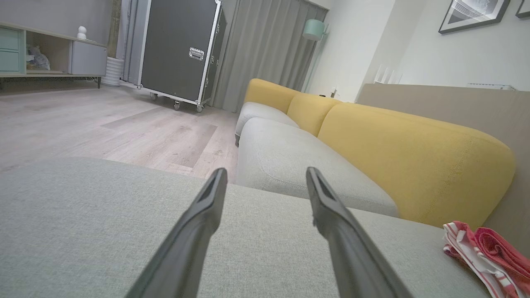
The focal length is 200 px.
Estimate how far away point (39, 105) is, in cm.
136.2
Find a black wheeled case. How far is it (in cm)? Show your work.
Position in the image: (182, 50)
Endpoints: (144, 46), (210, 56)
Size in the image = √((210 − 144)² + (56 − 46)²) = 67 px
Real size ≈ 70.9 cm
Depth = focal length × real size / size in the image = 200 × 70.9 / 67 = 211.6 cm
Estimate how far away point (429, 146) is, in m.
0.73
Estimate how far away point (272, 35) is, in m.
3.26
